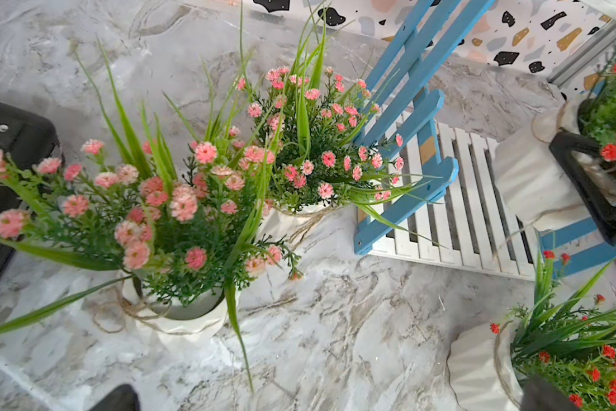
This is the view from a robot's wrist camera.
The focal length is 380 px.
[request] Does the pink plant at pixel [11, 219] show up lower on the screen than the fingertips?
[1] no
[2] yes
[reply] 1
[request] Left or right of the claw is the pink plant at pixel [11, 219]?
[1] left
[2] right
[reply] 1
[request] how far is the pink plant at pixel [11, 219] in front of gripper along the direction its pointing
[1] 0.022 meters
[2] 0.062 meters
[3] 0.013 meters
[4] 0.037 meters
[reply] 2
